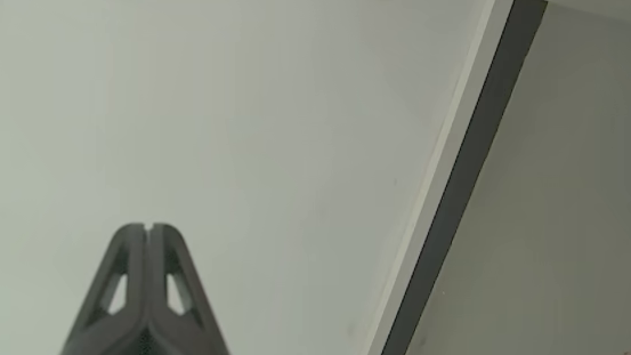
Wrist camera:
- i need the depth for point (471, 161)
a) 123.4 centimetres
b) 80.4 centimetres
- b
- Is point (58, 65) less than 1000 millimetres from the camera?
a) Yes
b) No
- a
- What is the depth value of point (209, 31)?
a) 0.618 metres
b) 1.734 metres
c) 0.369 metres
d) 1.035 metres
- a
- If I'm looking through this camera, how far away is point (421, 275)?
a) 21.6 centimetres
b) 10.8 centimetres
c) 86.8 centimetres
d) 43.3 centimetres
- c
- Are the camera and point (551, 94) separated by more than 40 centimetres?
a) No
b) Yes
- b
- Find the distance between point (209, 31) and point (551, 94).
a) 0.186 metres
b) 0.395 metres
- b
